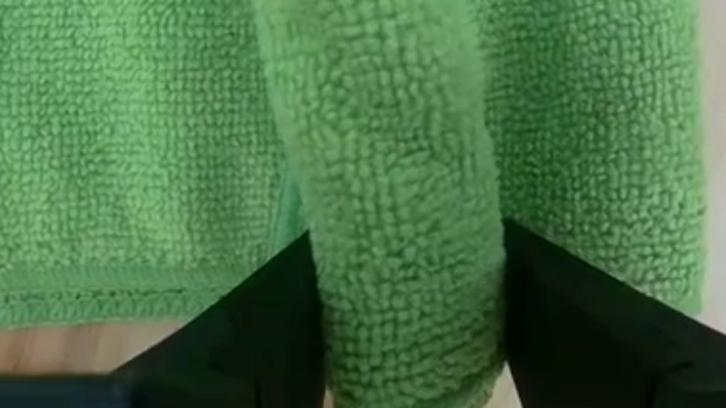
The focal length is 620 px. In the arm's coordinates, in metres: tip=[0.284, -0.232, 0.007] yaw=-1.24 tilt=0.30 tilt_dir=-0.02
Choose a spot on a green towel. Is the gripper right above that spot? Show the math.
Green towel: pixel (148, 25)
Where the gripper would land: (409, 252)
Gap right in the image ≈ -0.046 m
Gap up in the image ≈ 0.041 m
Image right, in the arm's axes = (cos(yaw), sin(yaw)) = (cos(-1.24), sin(-1.24)) = (0.325, -0.946)
Image up, in the arm's axes = (-sin(yaw), cos(yaw)) = (0.946, 0.325)
Move = gap right · image right + gap up · image up = -0.046 · (0.325, -0.946) + 0.041 · (0.946, 0.325) = (0.024, 0.057) m
New position = tip + move = (0.284, -0.232) + (0.024, 0.057) = (0.308, -0.175) m
Distance to move = √(0.024² + 0.057²) = 0.062 m
Lined up (within 0.02 m)? 0.062 ≥ 0.02, so no
